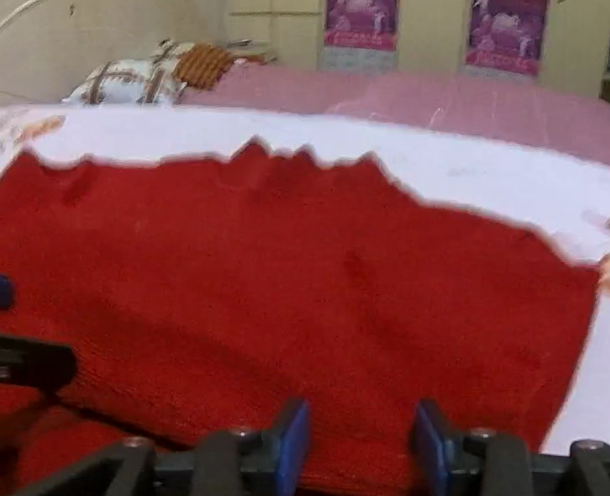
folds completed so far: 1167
How far is the pink bed located at (442, 103) located from the point located at (26, 27)? Use metres. Round it.

approx. 1.4 meters

Which is further into the scene, the point located at (26, 27) or pixel (411, 2)?

pixel (411, 2)

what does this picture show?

A gripper in front of a red cloth laid on a white surface, with a pink bed in the background.

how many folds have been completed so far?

1167 folds have been completed so far.

Pick the farther one: pixel (74, 185) or pixel (20, 31).

pixel (20, 31)

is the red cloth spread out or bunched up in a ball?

Spread out, slightly wrinkled

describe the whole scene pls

A red cloth with an uneven, wavy far edge lies across a white surface, with dark gripper parts with blue pads at the bottom of the frame. Behind it is a pink-covered bed with a patterned pillow and an orange-brown item at one end. Cream panels with two purple-pink posters are at the back.

Along the viewing direction, how far away is pixel (551, 185)? Use metres. Round it.

approx. 0.3 meters

